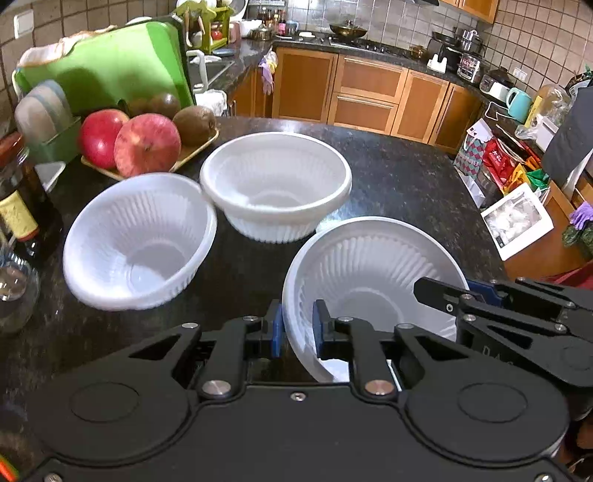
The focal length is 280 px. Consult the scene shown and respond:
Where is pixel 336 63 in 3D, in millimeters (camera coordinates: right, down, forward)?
(307, -1444, 1900)

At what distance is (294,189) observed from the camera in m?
0.292

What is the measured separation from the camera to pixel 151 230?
0.777 ft

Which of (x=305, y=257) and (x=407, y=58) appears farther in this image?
(x=407, y=58)

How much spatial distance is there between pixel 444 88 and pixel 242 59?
1.754 m

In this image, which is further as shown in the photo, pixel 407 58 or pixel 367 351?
pixel 407 58

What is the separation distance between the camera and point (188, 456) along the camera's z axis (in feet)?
0.121

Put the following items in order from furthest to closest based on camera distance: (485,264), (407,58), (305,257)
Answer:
(407,58)
(485,264)
(305,257)

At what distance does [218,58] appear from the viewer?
1218mm

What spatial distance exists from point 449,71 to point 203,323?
9.035 ft

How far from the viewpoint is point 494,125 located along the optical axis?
1511mm

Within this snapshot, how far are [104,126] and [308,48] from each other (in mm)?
2114

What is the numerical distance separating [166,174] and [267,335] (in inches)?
7.28

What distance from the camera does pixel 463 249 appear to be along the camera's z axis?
28.6cm

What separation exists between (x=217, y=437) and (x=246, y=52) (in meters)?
1.824

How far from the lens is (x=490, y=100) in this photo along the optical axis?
1524 millimetres

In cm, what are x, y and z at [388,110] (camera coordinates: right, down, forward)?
(80.7, -117.2, 219.4)

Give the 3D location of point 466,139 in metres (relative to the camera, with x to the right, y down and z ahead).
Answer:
(1.469, -0.890, 1.976)

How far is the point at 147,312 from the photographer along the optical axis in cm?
20.3

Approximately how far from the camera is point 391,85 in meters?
2.001

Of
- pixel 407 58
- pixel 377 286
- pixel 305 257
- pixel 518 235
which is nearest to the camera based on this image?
pixel 305 257

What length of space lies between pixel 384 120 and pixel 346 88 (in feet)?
1.574

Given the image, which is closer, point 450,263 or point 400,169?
point 450,263
